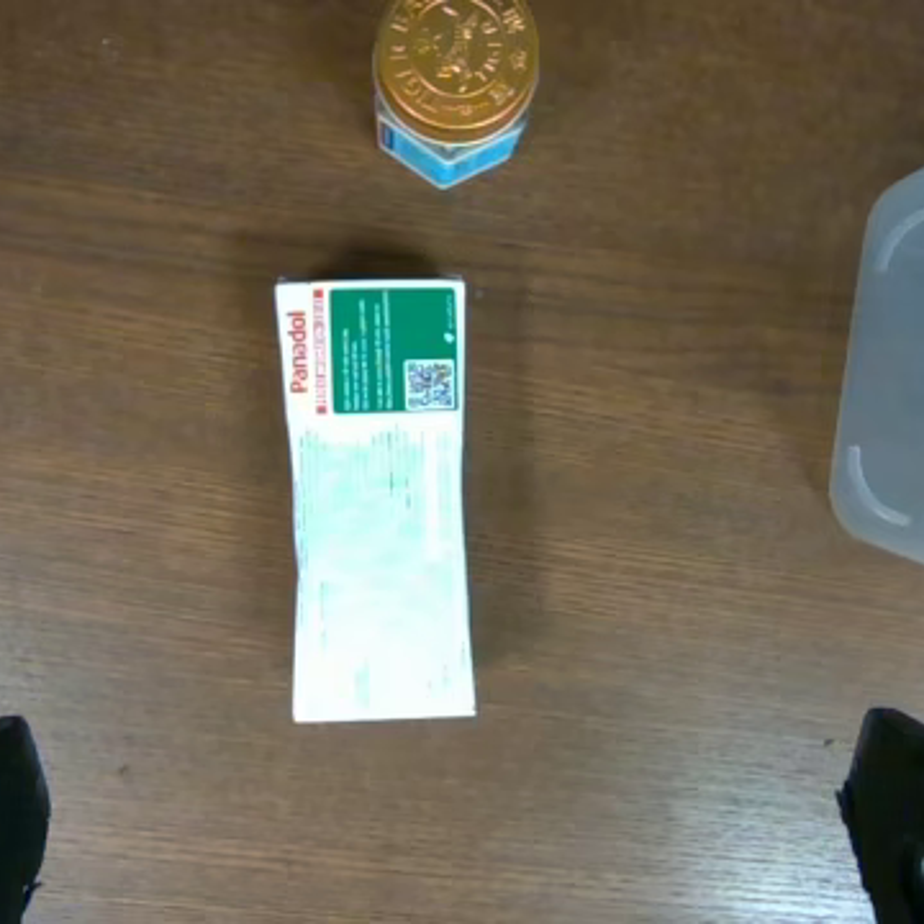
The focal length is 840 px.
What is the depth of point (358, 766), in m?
0.261
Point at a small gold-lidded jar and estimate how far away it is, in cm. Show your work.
Pixel: (455, 55)
Endpoints: (376, 93), (535, 93)
Apparent size = 535 − 376 = 159 px
Real size ≈ 3.9 cm
Depth = focal length × real size / apparent size = 840 × 3.9 / 159 = 20.6 cm
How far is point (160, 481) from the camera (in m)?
0.251
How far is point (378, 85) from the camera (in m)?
0.205
